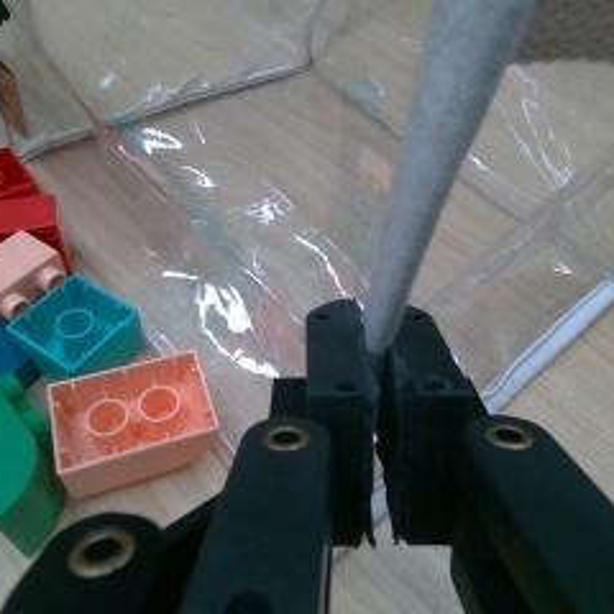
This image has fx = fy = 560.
* **the peach brick @ (134, 415) distance to camera (inches):** 7.1
* **the peach brick @ (134, 415) real width (inches):** 1.8
